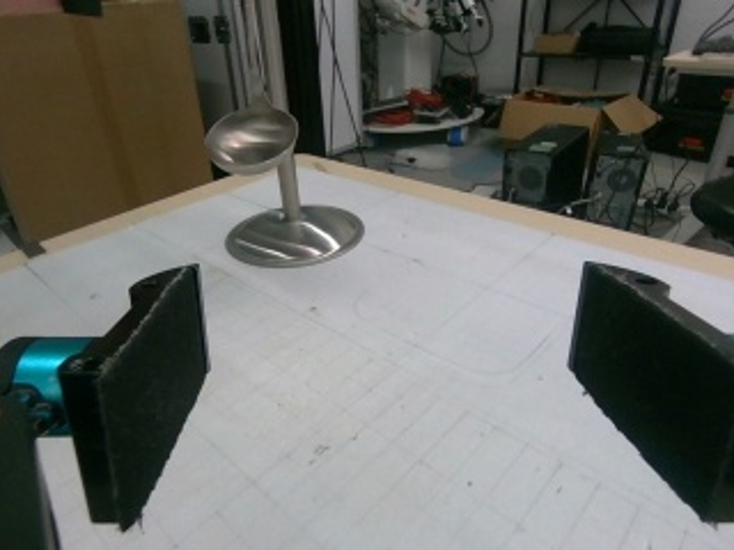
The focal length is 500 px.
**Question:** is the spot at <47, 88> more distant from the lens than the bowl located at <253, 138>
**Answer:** yep

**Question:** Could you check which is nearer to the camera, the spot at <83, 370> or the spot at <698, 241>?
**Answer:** the spot at <83, 370>

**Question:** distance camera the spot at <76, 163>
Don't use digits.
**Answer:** one hundred sixty-four centimetres

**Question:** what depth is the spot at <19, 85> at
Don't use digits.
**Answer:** one hundred forty-six centimetres

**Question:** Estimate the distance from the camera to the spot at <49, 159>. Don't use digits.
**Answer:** one hundred fifty-seven centimetres

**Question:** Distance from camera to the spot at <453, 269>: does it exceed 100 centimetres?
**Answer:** nope

